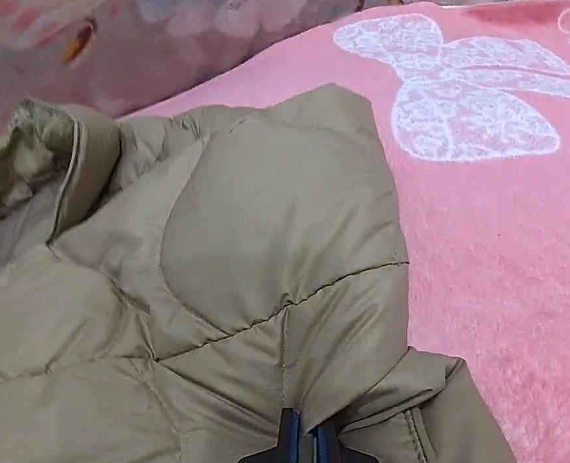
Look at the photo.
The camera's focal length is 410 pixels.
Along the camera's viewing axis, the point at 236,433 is 10.2 centimeters out.
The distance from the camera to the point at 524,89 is 25.5 centimeters.
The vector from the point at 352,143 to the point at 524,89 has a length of 19.3 centimeters.
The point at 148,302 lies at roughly 13.6 centimeters from the camera.
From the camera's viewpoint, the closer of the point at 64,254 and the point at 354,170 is the point at 354,170.
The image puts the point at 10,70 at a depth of 33.3 centimeters.
